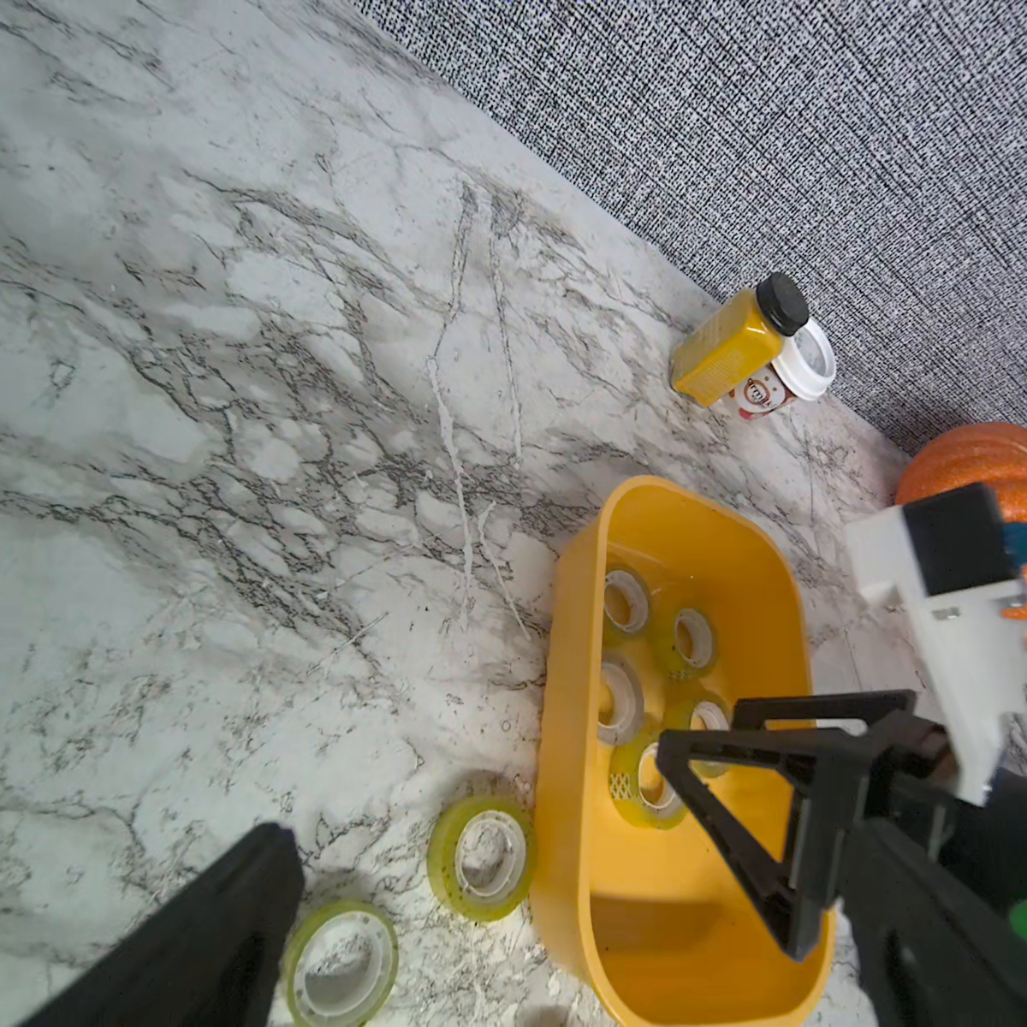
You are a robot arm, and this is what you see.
- Estimate the distance from the camera to the roll near column 483, row 846. Use cm.
- Roughly 26.8 cm.
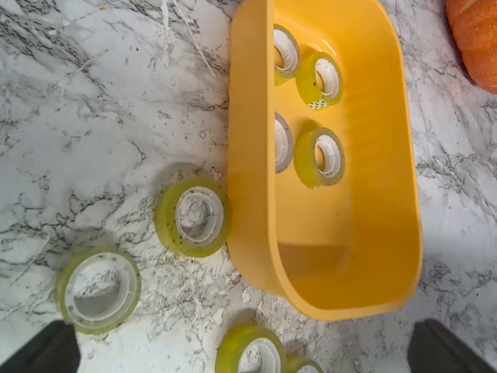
- Estimate the distance from the camera to the roll near column 193, row 206. Use cm.
- Roughly 23.3 cm.
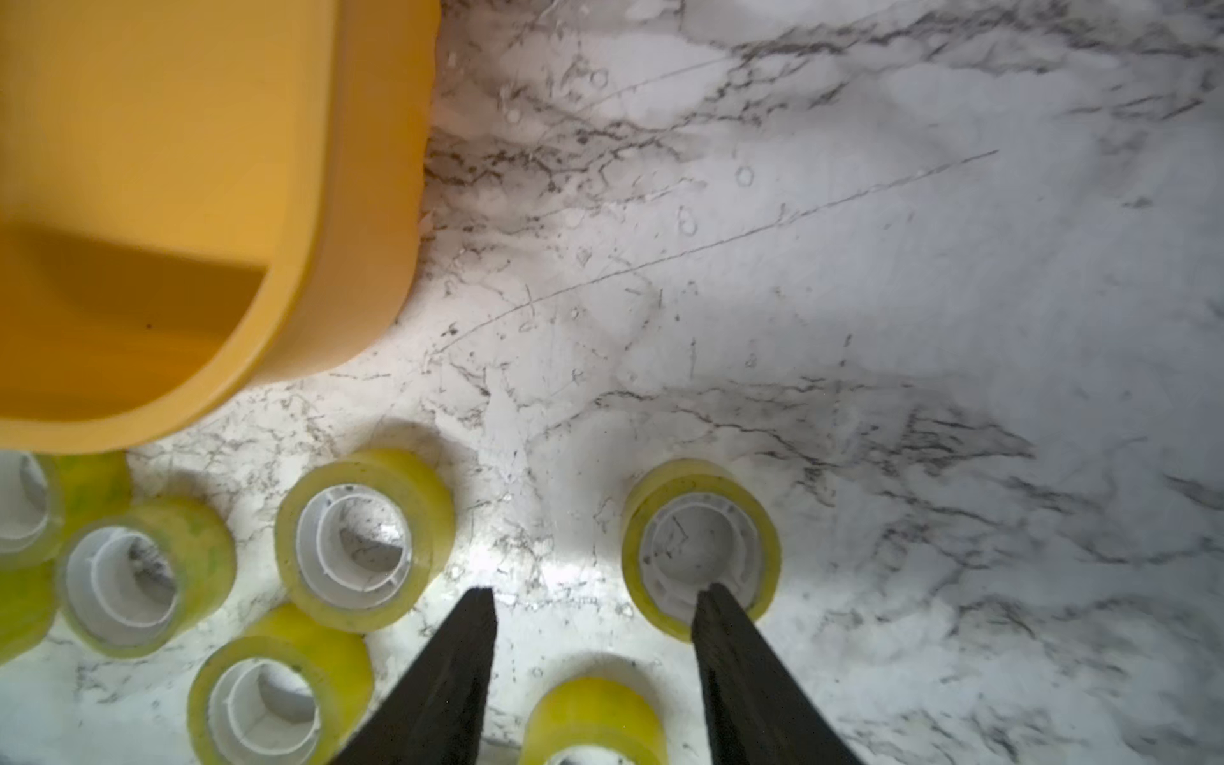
- Estimate the distance from the camera to the roll near column 367, row 511. Use cm.
- Roughly 14.5 cm.
